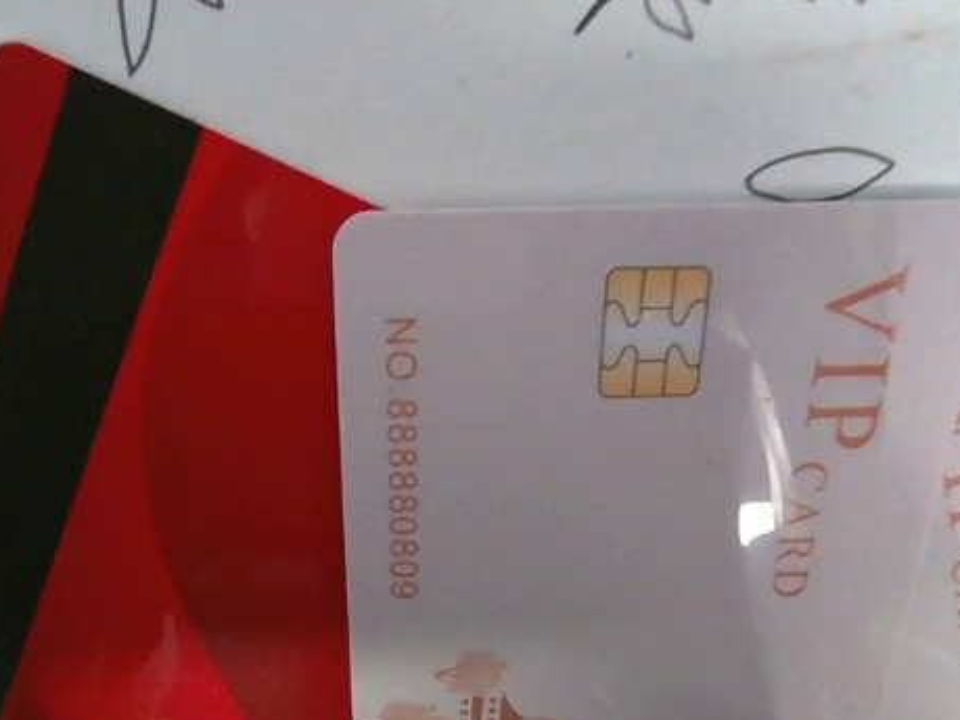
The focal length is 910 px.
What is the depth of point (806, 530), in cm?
8.5
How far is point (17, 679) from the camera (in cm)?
9.5
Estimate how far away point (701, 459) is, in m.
0.082
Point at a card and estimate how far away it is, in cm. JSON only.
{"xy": [647, 381], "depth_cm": 7.9}
